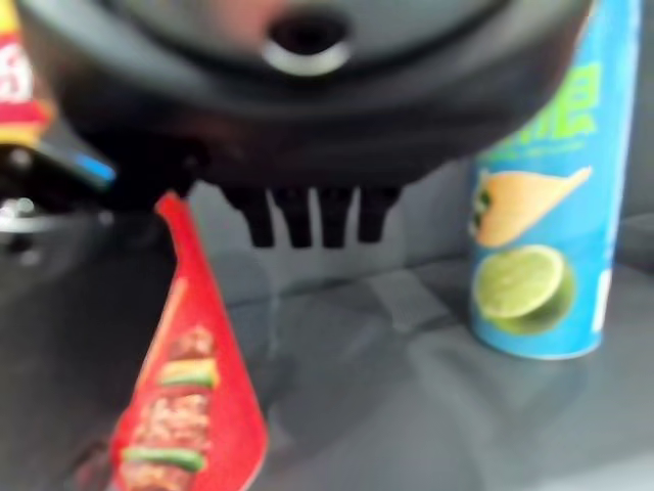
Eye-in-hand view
> How far into the scene is the spot at pixel (x=104, y=222), counting from the camera? Round it. Don't use digits.
five centimetres
> Could you check which is nearer to the camera, the spot at pixel (x=561, y=159) or the spot at pixel (x=20, y=248)?
the spot at pixel (x=20, y=248)
> The spot at pixel (x=520, y=145) and the spot at pixel (x=139, y=241): which of them is farther from the lens?
the spot at pixel (x=520, y=145)
> How far away does the spot at pixel (x=226, y=182) sit from the point where this was shot? Round it. Don't use digits.
seven centimetres
> What depth does the camera see the spot at pixel (x=518, y=277) at? Round it. Don't use digits.
fifteen centimetres
